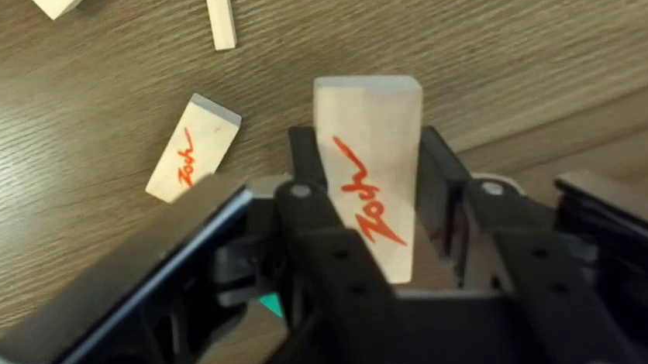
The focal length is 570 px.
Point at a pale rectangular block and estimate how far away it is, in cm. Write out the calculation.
Position in the image: (208, 125)
Edge pixels: (169, 141), (217, 166)
Size in the image = √((217 - 169)² + (166 - 141)²) = 54 px
True size ≈ 2.8 cm
Depth = focal length × true size / size in the image = 570 × 2.8 / 54 = 29.6 cm
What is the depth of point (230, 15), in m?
0.280
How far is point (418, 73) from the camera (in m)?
0.288
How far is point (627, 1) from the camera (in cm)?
26.8
